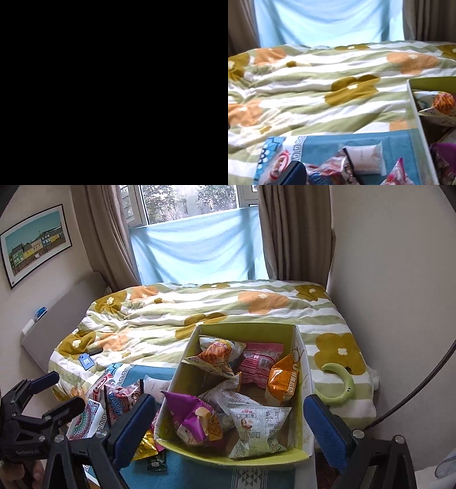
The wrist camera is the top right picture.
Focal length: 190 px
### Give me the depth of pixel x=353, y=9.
139.8 centimetres or so.

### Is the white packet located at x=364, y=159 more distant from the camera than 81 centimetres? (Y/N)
N

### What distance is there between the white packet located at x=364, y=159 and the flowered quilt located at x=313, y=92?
Best guess: 62.9 centimetres.

